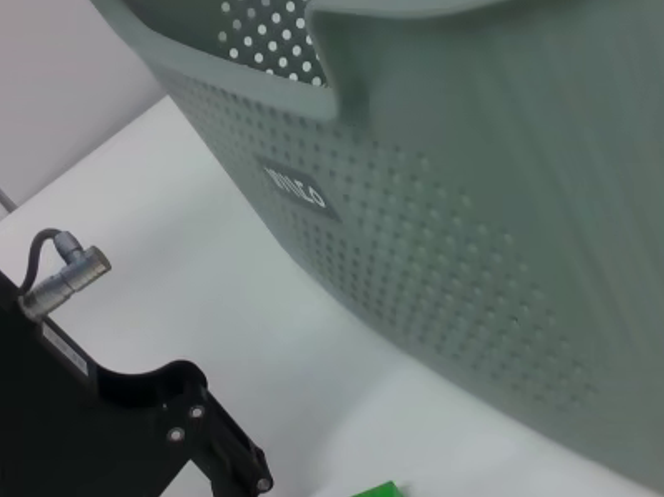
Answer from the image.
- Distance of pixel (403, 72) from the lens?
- 22.3 centimeters
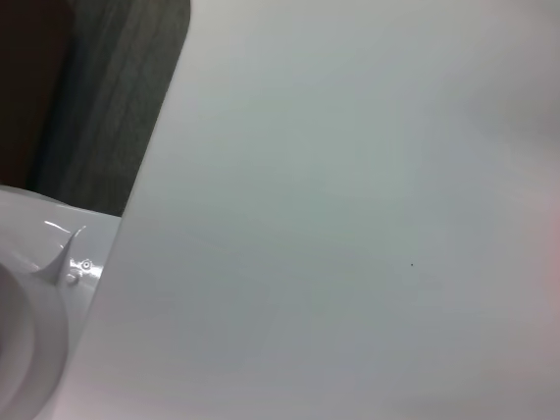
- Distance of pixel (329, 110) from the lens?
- 22.8 centimeters
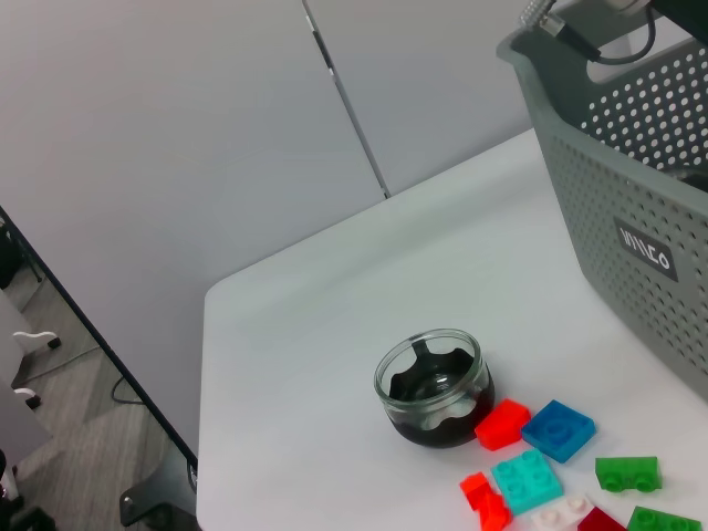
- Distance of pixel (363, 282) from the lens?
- 66.9 centimeters
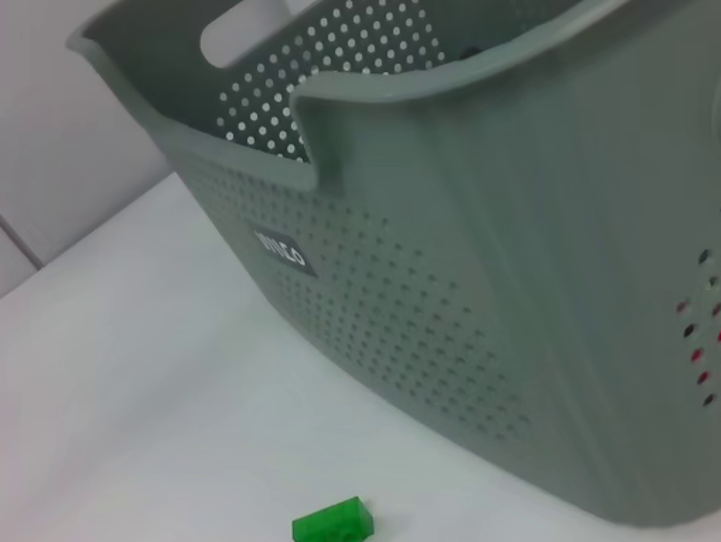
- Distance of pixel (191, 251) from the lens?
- 65.7 centimeters
